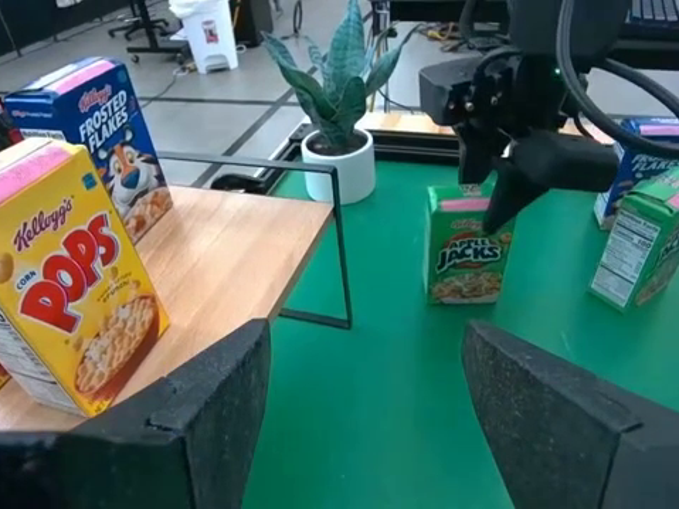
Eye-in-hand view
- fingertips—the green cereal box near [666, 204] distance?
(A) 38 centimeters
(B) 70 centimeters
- A
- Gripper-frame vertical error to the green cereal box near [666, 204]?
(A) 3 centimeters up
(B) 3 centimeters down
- B
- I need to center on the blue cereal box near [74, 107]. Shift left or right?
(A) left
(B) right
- A
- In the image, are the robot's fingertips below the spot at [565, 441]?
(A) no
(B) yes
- A
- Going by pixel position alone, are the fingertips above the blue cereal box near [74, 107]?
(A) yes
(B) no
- B
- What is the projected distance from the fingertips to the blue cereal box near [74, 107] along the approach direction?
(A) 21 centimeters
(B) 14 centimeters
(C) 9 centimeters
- A
